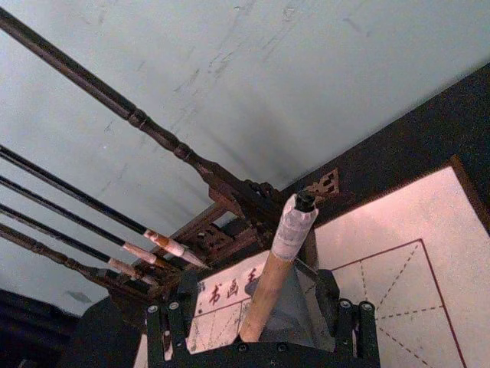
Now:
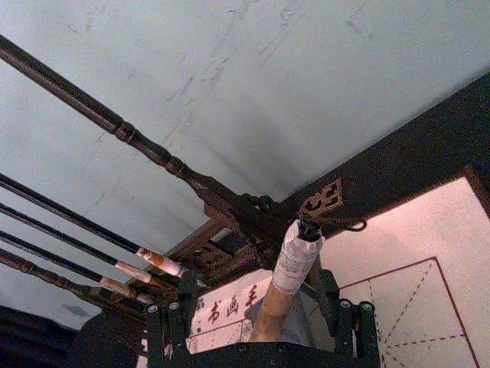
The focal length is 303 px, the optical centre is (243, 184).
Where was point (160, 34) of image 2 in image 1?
[169, 27]
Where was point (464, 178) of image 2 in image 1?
[450, 167]
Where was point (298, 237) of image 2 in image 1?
[295, 208]
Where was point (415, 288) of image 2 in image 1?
[402, 267]
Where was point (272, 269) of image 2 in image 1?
[270, 246]
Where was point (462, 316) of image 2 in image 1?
[442, 290]
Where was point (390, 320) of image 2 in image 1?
[379, 296]
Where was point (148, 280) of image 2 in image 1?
[153, 261]
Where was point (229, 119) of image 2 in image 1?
[232, 110]
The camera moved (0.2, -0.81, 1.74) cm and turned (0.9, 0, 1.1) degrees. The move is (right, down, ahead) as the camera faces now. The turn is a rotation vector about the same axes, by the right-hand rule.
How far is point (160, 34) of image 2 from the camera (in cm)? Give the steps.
In image 1: (169, 27)
Lens distortion: small
With the camera's turn undone = (169, 27) rotated by (-0.9, 0, -1.1) degrees = (167, 34)
Disparity in x = 167 − 160 = 7 px, too small to triangulate
Estimated depth ≈ 26.5 cm
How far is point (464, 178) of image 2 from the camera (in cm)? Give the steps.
In image 1: (450, 167)
Lens distortion: small
With the camera's turn undone = (450, 167) rotated by (-0.9, 0, -1.1) degrees = (450, 168)
Disparity in x = 450 − 464 = -14 px
Pixels from centre = 450 − 243 = 207 px
Depth = (focal length × move right − pixels from centre × move ahead) ÷ disparity = (303 × 0.2 − 207 × 1.74) ÷ (-14) = (60.6 − 360.18) ÷ (-14) = -299.58 ÷ (-14) = 21.4 cm
